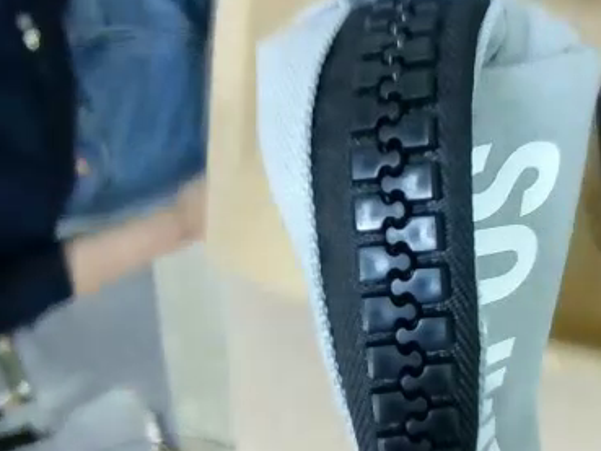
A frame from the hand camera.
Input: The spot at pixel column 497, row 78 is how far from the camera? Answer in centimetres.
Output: Its depth is about 10.0 cm.
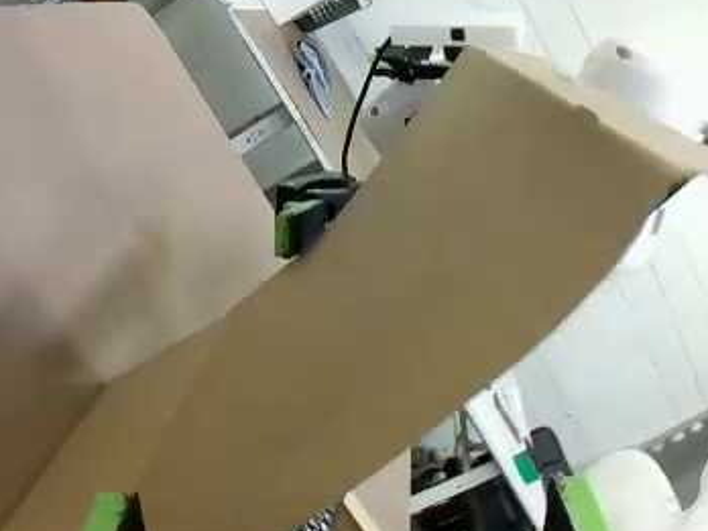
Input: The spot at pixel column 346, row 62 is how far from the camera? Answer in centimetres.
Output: Its depth is about 314.7 cm.
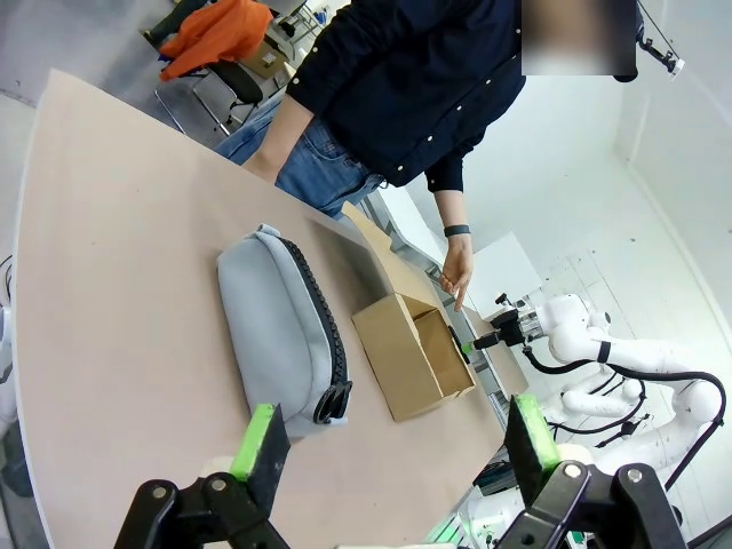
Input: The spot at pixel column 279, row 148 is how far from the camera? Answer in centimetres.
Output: Its depth is about 76.6 cm.
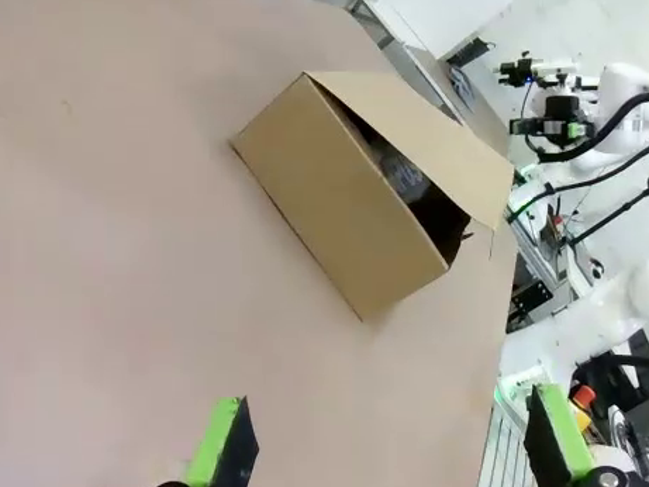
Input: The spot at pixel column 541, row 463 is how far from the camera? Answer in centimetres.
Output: Its depth is about 11.5 cm.
